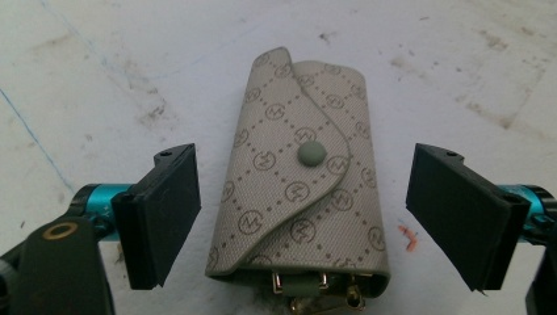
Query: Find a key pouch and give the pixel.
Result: x=305, y=177
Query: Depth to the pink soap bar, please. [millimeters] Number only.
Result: Not found.
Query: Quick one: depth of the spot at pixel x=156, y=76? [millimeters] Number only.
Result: 169
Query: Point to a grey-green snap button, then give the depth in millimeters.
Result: x=311, y=154, 101 mm
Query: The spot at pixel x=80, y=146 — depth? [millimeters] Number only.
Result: 142
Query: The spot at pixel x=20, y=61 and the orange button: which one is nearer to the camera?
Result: Not in frame.
